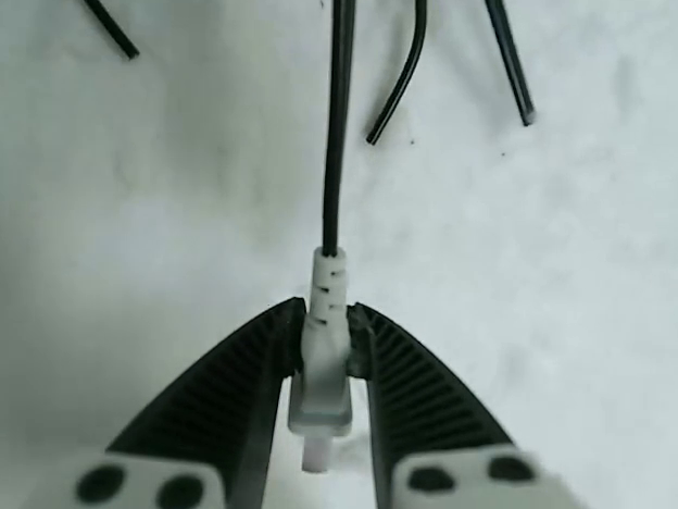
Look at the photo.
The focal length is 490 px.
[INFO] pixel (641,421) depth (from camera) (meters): 0.18
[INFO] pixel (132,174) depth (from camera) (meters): 0.16
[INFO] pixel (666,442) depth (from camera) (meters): 0.18
